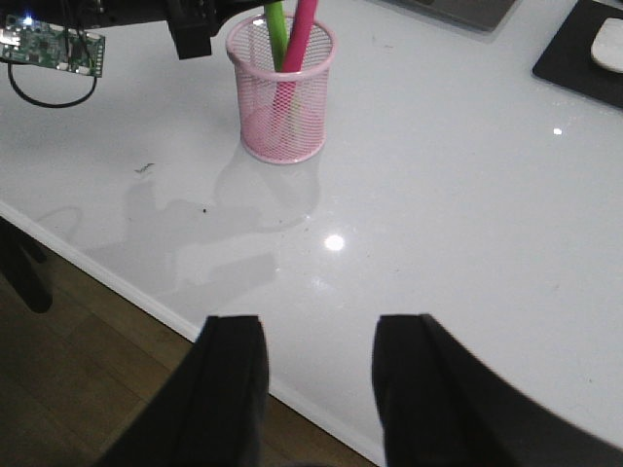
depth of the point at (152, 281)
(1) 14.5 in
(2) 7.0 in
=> 1
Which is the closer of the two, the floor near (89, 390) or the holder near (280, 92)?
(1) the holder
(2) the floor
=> 1
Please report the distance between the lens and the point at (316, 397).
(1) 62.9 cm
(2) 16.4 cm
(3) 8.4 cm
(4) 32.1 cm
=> 4
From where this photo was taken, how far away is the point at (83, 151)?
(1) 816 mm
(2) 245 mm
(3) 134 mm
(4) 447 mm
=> 4
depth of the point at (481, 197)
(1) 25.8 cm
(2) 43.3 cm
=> 2
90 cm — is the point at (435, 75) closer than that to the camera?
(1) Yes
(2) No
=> 1
